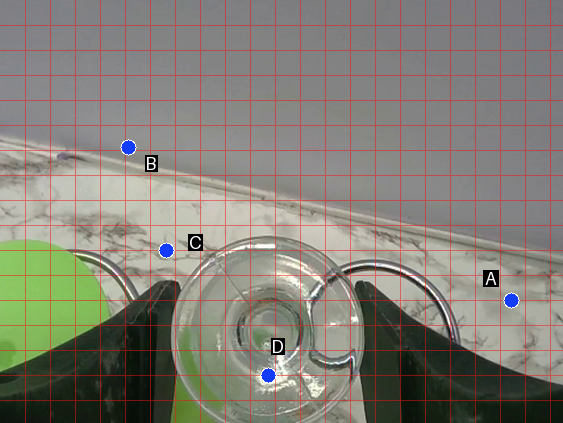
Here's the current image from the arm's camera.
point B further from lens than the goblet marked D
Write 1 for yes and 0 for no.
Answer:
1
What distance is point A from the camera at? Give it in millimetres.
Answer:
506 millimetres
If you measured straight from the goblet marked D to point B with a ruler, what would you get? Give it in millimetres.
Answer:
497 millimetres
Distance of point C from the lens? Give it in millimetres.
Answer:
526 millimetres
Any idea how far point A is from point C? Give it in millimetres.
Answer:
403 millimetres
